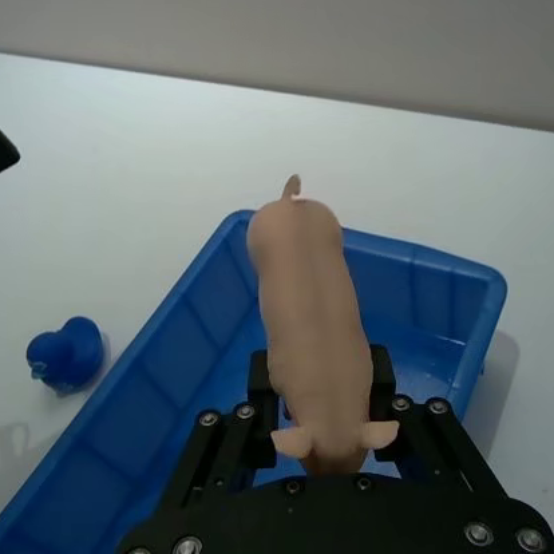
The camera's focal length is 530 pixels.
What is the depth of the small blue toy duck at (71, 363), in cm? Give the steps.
Real size ≈ 4.5 cm
Edge pixels: (55, 331), (83, 388)
Size in pixels = √((83 - 55)² + (388 - 331)²) = 64 px
Depth = focal length × real size / size in pixels = 530 × 4.5 / 64 = 37.3 cm
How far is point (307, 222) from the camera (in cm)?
16.1
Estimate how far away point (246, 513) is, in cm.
10.5
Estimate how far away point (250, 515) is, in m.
0.104
